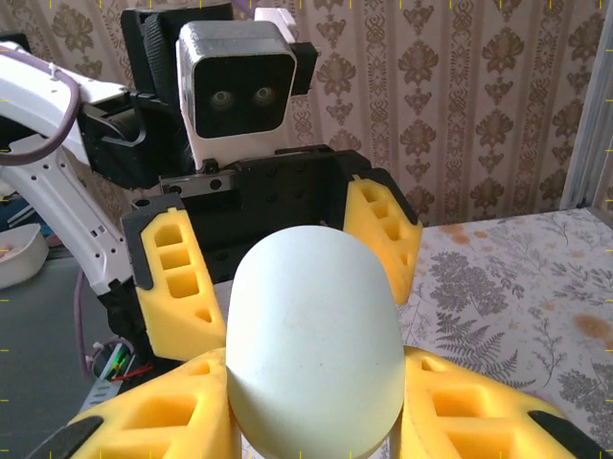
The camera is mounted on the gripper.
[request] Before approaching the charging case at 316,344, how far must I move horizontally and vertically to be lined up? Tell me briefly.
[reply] About 0.0 centimetres right and 1.6 centimetres up.
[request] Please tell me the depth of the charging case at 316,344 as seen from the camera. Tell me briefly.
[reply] Roughly 7.9 centimetres.
